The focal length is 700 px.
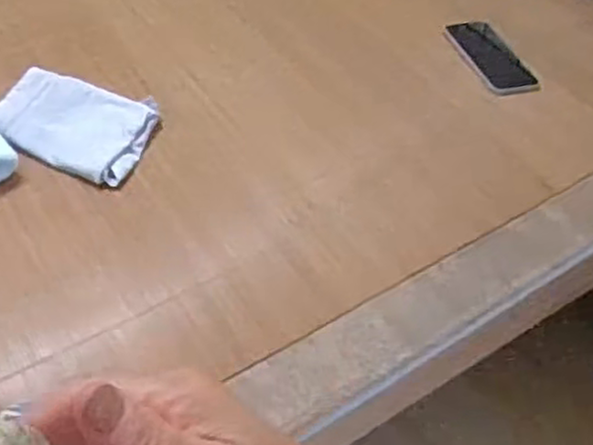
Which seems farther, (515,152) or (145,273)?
(515,152)

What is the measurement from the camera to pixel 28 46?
0.893 meters

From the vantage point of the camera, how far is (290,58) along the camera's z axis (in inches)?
39.53

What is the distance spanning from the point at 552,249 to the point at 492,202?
0.308 feet

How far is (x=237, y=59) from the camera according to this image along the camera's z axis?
0.977m

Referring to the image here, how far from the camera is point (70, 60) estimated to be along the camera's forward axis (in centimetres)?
88.5

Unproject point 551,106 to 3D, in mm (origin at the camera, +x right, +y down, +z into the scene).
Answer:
(329, -153, 955)

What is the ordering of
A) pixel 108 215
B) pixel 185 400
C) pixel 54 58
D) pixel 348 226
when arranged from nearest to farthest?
pixel 185 400, pixel 108 215, pixel 348 226, pixel 54 58

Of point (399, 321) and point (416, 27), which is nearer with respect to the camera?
point (399, 321)

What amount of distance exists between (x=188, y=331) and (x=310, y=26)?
1.973 feet

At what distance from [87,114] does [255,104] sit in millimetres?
228

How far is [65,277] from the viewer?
644 mm

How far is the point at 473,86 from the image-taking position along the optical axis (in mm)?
970

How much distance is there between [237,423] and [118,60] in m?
0.739

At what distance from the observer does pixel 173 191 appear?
745mm

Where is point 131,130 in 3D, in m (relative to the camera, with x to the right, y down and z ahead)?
(-0.181, -0.101, 0.750)

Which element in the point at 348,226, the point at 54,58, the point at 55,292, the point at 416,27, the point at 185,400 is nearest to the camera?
the point at 185,400

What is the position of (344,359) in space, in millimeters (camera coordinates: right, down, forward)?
(40, 119, 633)

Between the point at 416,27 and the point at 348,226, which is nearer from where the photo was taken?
the point at 348,226

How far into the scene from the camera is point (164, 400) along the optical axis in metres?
0.265

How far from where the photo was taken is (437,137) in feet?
3.036

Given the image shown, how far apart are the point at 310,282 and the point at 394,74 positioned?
416mm

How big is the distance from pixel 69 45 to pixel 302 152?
1.171ft
